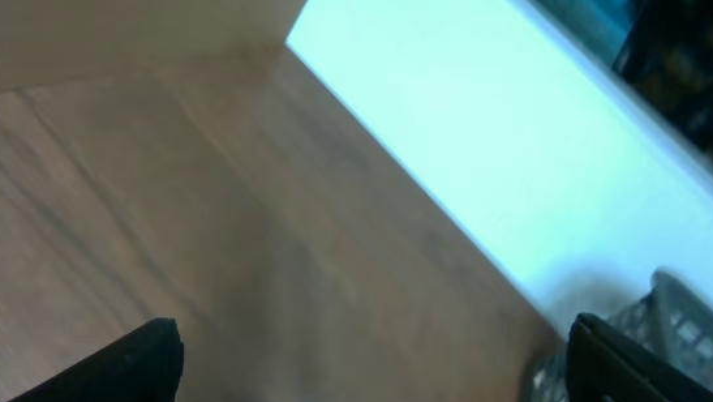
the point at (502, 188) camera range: 81.0 cm
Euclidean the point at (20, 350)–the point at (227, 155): 36.5 cm
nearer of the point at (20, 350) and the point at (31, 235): The point at (20, 350)
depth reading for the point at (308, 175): 73.6 cm
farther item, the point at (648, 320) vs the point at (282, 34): The point at (282, 34)
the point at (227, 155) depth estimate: 66.4 cm
